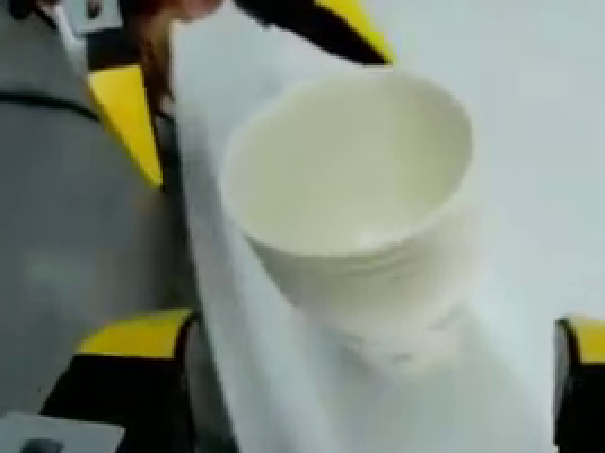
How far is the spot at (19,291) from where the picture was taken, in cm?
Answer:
18.9
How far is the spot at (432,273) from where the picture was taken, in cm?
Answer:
12.3
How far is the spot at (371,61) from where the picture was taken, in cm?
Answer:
19.9
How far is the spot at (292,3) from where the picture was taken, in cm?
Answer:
20.0
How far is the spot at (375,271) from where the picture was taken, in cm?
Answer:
11.5
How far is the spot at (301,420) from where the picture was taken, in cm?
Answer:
20.0
